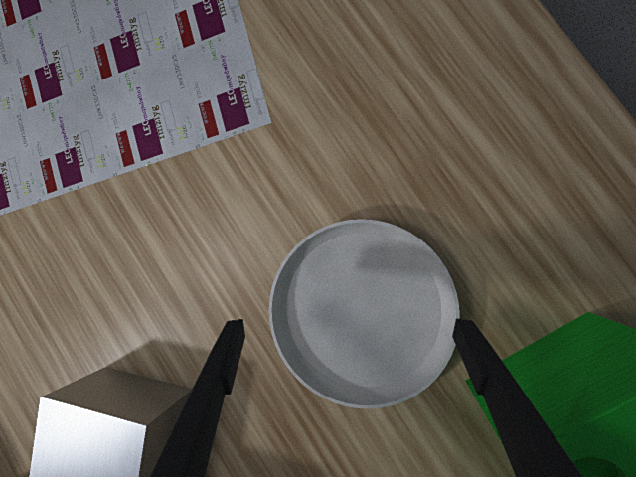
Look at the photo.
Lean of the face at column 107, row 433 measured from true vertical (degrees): 90°
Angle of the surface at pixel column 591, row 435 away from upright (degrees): 90°
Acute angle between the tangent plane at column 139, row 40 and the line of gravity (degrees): 90°
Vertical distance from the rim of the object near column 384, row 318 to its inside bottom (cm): 1.1cm
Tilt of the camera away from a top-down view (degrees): 10°
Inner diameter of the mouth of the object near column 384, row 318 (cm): 9.2cm
